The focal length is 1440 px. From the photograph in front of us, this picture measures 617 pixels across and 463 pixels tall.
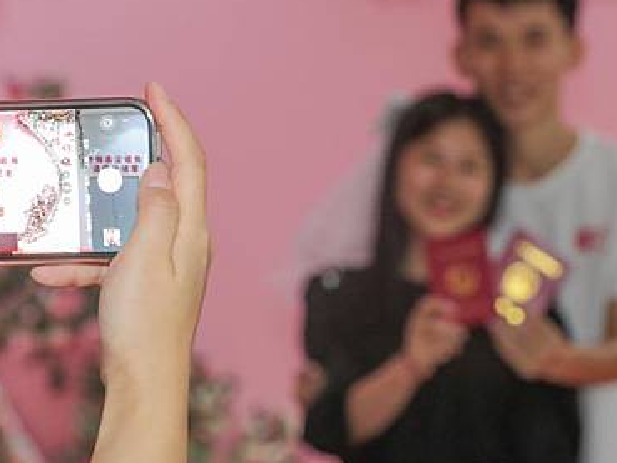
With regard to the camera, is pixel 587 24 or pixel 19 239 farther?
pixel 587 24

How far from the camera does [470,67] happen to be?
8.92 ft

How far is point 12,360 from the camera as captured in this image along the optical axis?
279cm

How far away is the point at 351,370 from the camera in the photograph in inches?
107

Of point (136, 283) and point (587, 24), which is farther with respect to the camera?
point (587, 24)

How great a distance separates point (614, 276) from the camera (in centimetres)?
268

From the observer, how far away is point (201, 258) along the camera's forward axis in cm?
92

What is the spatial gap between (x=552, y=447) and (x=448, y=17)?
2.70 ft

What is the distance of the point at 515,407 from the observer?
2.68 m

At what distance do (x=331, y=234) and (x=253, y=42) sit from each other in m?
0.40

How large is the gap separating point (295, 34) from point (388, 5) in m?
0.19

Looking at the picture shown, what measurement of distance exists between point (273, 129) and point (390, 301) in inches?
15.7

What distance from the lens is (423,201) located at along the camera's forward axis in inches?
107

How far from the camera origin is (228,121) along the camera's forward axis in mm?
2770

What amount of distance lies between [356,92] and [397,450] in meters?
0.68

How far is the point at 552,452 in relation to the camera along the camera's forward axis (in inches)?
105

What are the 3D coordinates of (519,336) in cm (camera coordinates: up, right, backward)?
(-20, 39, -268)

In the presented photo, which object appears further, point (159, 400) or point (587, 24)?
point (587, 24)

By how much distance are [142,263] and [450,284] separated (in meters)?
1.85

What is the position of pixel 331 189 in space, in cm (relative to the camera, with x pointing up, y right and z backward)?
(8, 4, -275)

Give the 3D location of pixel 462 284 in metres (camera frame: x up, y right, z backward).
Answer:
(-0.10, 0.29, -2.69)

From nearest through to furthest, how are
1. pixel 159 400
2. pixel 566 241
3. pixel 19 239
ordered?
1. pixel 159 400
2. pixel 19 239
3. pixel 566 241

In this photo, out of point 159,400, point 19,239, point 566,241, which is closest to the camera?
point 159,400
